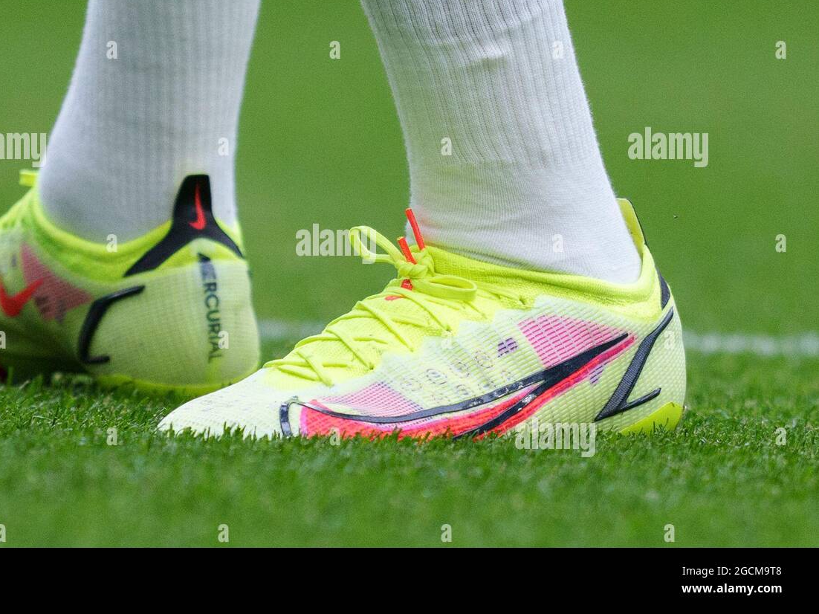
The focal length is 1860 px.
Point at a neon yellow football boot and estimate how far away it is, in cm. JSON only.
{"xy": [467, 355], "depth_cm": 98.6}
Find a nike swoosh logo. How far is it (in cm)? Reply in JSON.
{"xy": [487, 420], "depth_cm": 97.4}
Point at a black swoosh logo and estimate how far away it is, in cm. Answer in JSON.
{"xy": [531, 379], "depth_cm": 98.6}
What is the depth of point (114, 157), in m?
1.144
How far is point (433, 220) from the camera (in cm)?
102.6
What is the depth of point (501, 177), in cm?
99.2
